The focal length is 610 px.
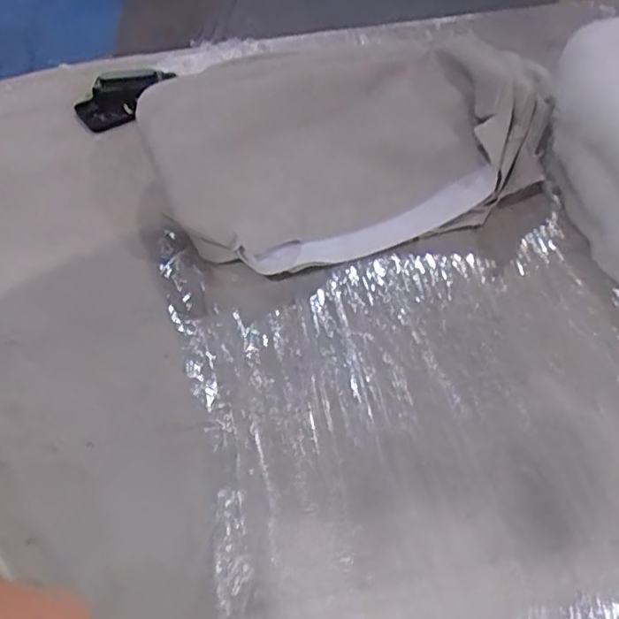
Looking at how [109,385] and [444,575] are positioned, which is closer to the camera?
[444,575]

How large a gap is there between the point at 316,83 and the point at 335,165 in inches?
7.07

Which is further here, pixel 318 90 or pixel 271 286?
pixel 318 90

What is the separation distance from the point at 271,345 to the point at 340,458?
13.4 cm

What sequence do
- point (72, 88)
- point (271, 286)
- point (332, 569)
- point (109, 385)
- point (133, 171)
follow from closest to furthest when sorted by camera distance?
point (332, 569) → point (109, 385) → point (271, 286) → point (133, 171) → point (72, 88)

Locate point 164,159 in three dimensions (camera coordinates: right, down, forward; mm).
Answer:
(-155, -160, 646)

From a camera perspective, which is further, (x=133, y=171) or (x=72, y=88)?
(x=72, y=88)

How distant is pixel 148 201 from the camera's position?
2.378 ft

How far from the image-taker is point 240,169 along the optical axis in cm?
67.2

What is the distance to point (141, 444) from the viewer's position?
0.53m

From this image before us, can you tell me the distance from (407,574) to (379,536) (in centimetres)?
3.3

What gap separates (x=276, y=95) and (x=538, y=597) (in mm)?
610

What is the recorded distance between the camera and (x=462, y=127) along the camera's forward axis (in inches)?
25.90

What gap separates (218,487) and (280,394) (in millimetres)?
104

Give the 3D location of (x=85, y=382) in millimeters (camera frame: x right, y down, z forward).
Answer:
(-216, 70, 584)

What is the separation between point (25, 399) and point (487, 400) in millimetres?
431

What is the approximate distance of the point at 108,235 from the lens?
2.299 feet

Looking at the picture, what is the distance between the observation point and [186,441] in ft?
1.71

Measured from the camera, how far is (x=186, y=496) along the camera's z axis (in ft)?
1.61

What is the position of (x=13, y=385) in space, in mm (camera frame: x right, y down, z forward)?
(-284, 73, 582)

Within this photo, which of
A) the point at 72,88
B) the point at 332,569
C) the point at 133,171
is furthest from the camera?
the point at 72,88

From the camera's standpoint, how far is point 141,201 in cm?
72.4

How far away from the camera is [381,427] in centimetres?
53.6
